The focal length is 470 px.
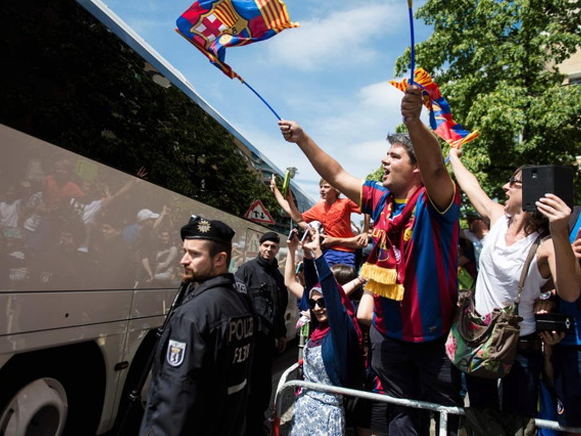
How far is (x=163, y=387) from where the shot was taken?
2109 millimetres

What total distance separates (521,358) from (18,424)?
3.12m

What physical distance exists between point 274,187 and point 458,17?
42.1 ft

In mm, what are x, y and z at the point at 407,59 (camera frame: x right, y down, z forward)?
(3868, -5269, 15579)

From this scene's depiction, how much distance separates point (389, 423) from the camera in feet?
8.70

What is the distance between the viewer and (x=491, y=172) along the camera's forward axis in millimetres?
13986

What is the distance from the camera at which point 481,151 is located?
13139mm

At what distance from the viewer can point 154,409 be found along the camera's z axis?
214cm

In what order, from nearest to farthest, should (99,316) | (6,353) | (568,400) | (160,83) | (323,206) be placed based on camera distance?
(568,400)
(6,353)
(99,316)
(160,83)
(323,206)

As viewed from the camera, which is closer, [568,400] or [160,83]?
[568,400]

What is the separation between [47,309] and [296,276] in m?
2.20

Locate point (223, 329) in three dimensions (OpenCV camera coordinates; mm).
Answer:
(-325, 541, 2274)

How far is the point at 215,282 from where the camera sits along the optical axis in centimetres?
245

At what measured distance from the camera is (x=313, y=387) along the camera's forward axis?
2.83 meters

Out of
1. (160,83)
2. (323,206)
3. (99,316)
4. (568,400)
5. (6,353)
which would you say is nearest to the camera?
(568,400)

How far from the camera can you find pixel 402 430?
8.27 feet

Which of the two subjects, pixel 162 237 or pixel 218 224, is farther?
pixel 162 237

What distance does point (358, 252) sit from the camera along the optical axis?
5495mm

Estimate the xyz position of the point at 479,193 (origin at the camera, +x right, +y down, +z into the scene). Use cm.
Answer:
(130, -17, 323)

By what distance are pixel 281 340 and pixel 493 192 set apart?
11.0m

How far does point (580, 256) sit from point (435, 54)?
1431 centimetres

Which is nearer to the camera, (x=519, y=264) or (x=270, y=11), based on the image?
(x=519, y=264)

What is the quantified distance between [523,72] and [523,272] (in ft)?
41.4
